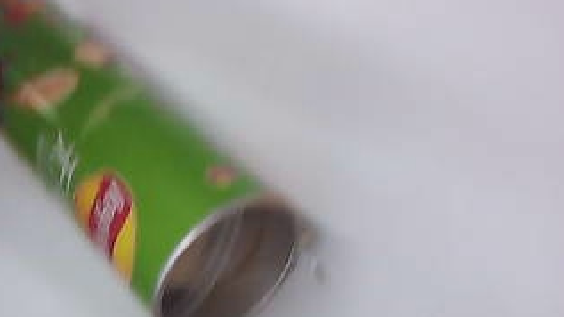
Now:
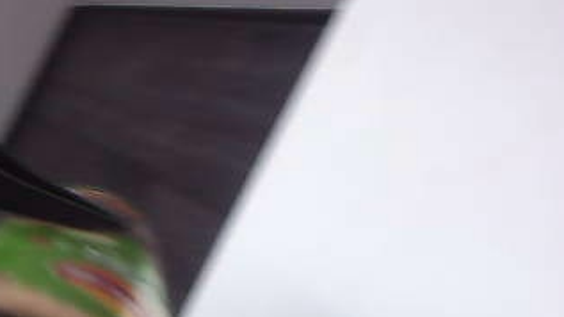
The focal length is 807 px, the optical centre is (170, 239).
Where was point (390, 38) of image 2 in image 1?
out of view
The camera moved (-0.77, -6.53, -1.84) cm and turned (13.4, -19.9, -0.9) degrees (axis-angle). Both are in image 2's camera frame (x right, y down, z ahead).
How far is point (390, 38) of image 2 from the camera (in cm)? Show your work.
Same point in image 1: out of view, so can't triangulate
Estimated depth ≈ 58.8 cm
